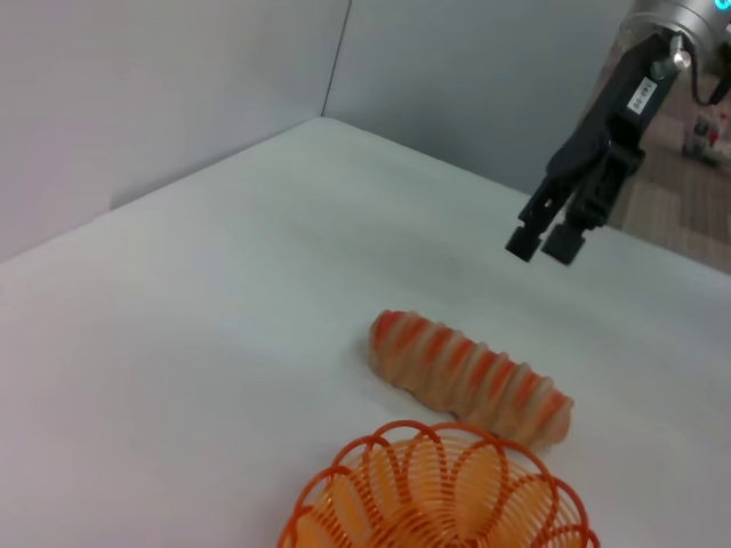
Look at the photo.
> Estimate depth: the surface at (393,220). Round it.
Estimated at 67 cm.
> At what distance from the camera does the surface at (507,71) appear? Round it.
Around 85 cm.
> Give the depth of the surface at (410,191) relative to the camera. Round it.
Somewhere near 74 cm.
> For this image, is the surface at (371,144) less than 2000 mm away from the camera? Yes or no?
yes
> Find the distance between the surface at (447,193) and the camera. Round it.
Estimated at 76 cm.
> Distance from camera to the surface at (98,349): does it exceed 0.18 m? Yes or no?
yes
